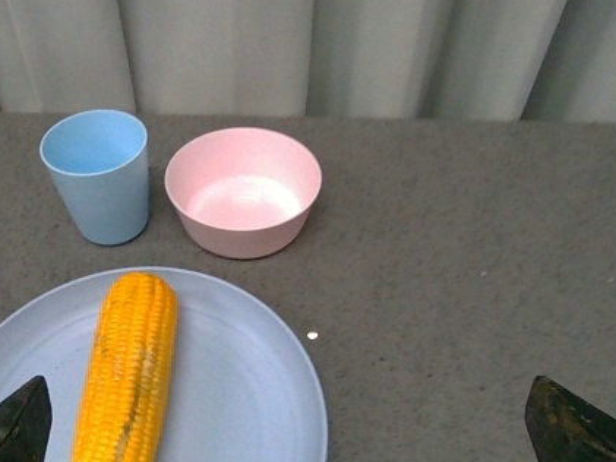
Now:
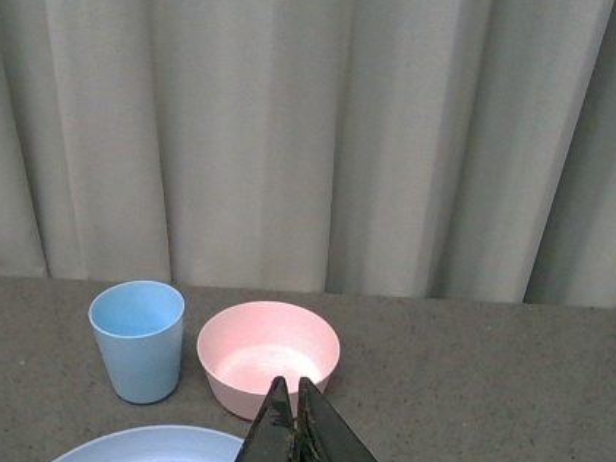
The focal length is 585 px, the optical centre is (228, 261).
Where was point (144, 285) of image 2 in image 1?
[101, 116]
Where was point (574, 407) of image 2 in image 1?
[565, 230]
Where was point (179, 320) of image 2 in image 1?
[142, 153]
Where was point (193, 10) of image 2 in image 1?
out of view
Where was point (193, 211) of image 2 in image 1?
[154, 26]
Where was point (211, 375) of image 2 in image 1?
[181, 211]
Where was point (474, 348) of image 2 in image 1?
[465, 172]
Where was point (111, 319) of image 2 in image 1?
[66, 155]
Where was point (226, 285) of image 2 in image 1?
[197, 112]
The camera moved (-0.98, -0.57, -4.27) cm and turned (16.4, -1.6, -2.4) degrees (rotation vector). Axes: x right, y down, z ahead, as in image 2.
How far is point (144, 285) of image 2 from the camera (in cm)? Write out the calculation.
Match in image 1: (101, 116)
Lens distortion: small
Without the rotation = (101, 116) rotated by (-16.4, 1.6, 2.4) degrees = (124, 282)
Shift in x = 124 − 144 = -20 px
Pixels from centre = 124 − 228 = -104 px
Depth = (focal length × move right − pixels from centre × move ahead) / shift = (585 × (-0.98) − (-104) × (-4.27)) / (-20) = (-573.3 − 444.08) / (-20) = -1017.38 / (-20) = 50.9 cm
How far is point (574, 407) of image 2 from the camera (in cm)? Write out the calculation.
Match in image 1: (565, 230)
Lens distortion: small
Without the rotation = (565, 230) rotated by (-16.4, 1.6, 2.4) degrees = (595, 416)
Shift in x = 595 − 574 = 21 px
Pixels from centre = 595 − 228 = 367 px
Depth = (focal length × move right − pixels from centre × move ahead) / shift = (585 × (-0.98) − 367 × (-4.27)) / 21 = (-573.3 − (-1567.09)) / 21 = 993.79 / 21 = 47.3 cm
